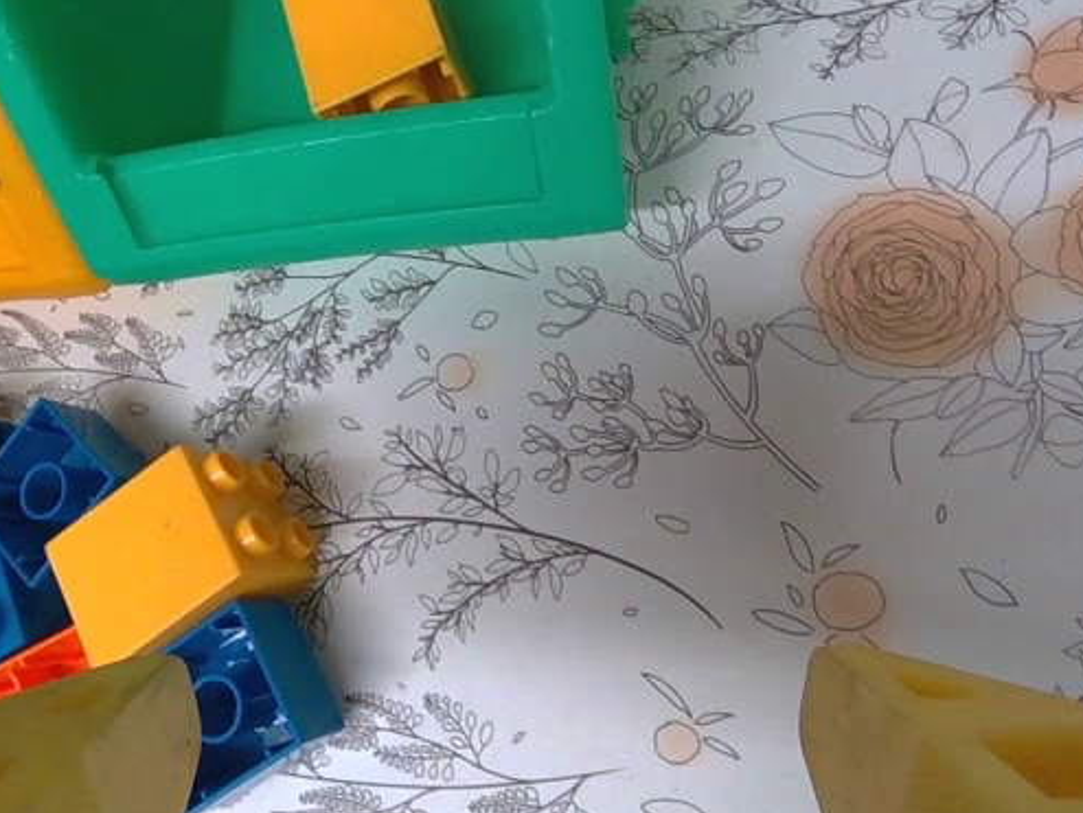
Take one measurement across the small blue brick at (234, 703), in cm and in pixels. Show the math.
Real span ≈ 3.1 cm
Edge pixels: (192, 631), (271, 765)
Span in the image = sqrt((271 - 192)^2 + (765 - 631)^2) = 156 px
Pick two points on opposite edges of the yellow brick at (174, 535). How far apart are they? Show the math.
Real span ≈ 3.3 cm
Edge pixels: (146, 468), (207, 614)
Span in the image = sqrt((207 - 146)^2 + (614 - 468)^2) = 158 px
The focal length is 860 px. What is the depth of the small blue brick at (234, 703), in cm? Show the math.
Distance = focal length * real span / span in the image = 860 * 3.1 / 156 = 17.1 cm
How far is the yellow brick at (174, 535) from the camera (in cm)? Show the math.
Distance = focal length * real span / span in the image = 860 * 3.3 / 158 = 18.0 cm
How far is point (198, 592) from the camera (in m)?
0.17
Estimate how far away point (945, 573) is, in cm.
15.8
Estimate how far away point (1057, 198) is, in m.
0.17
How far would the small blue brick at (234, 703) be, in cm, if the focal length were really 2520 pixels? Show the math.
Distance = focal length * real span / span in the image = 2520 * 3.1 / 156 = 50.1 cm
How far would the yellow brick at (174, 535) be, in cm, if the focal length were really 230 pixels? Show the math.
Distance = focal length * real span / span in the image = 230 * 3.3 / 158 = 4.8 cm
